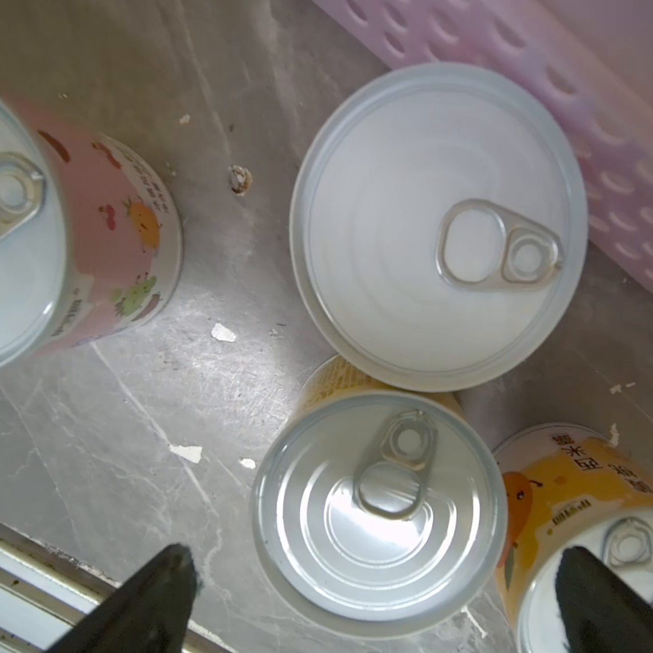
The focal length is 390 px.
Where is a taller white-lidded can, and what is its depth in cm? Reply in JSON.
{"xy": [438, 202], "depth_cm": 10.1}
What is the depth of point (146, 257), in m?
0.137
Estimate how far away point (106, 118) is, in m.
0.152
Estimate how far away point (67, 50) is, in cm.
14.7
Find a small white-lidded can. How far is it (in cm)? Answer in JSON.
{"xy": [377, 503], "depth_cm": 11.7}
